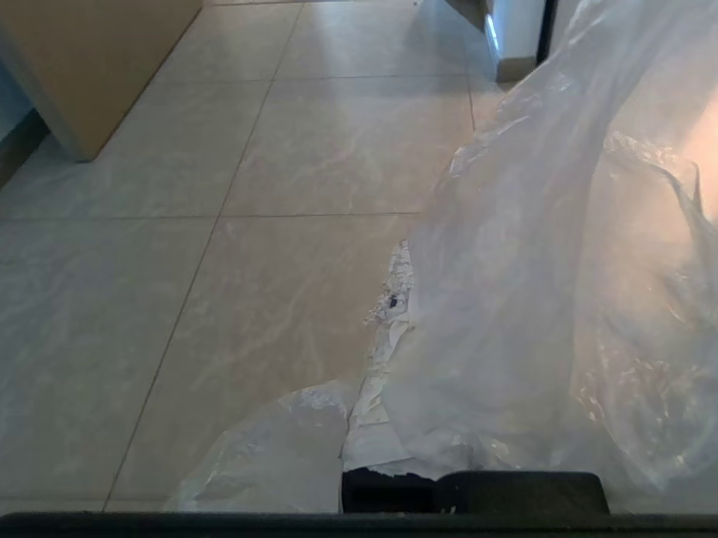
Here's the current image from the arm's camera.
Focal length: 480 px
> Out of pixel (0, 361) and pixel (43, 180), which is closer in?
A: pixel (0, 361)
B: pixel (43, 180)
A
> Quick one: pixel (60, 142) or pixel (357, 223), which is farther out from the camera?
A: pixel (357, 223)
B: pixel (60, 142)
B
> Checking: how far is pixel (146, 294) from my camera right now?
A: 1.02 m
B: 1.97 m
A
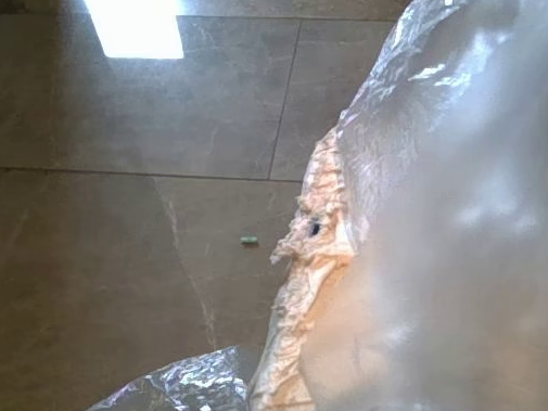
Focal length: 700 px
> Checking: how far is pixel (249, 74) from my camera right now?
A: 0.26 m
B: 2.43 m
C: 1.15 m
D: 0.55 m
C
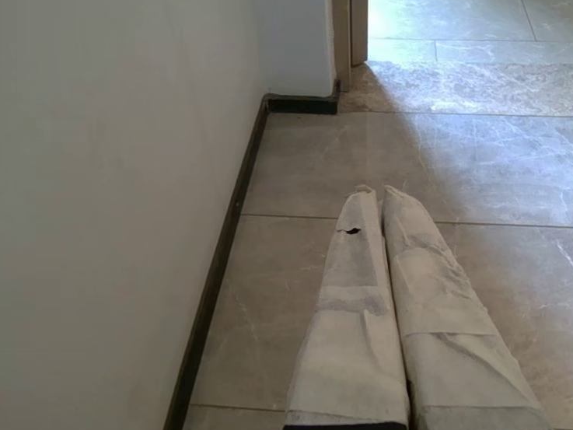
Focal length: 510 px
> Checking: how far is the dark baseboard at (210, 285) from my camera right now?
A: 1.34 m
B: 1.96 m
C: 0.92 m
C
